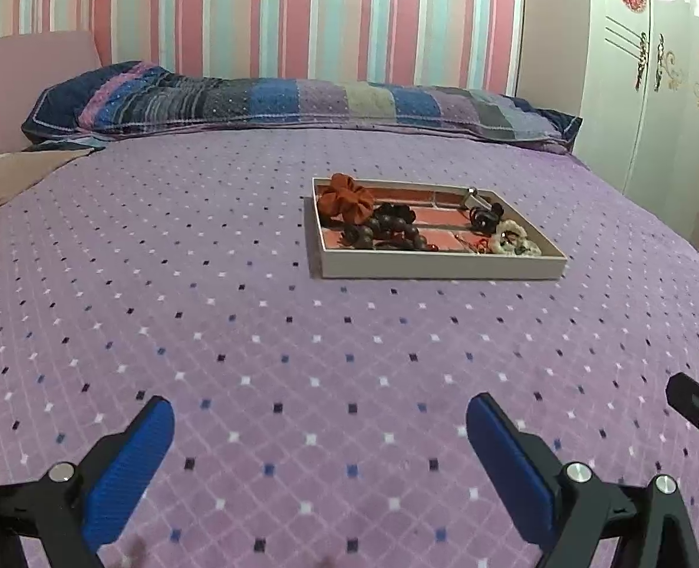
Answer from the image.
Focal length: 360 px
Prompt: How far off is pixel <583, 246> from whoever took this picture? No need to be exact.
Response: 22 inches.

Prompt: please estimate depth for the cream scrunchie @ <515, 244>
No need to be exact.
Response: 19 inches.

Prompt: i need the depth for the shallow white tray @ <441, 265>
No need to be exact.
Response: 16 inches.

